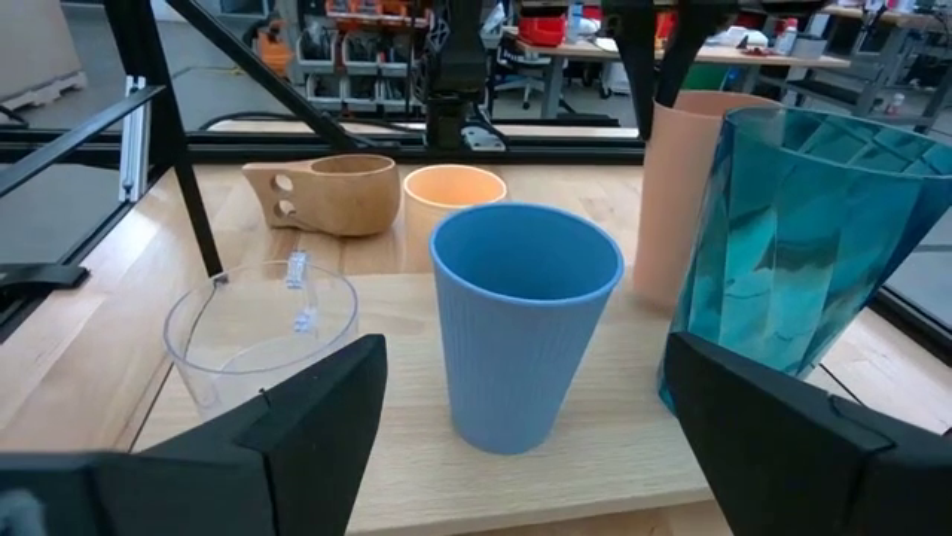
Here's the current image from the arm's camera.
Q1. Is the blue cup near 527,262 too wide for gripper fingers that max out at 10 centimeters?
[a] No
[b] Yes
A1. [a]

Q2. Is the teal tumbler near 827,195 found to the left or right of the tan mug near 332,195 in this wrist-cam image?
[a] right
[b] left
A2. [a]

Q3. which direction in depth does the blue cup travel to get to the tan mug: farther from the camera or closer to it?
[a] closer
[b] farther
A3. [b]

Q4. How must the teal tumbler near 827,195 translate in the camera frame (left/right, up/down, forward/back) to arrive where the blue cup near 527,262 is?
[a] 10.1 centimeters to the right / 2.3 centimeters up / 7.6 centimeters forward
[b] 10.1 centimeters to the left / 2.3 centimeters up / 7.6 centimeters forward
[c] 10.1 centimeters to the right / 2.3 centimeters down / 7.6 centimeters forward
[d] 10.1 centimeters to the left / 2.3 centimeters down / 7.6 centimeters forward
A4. [d]

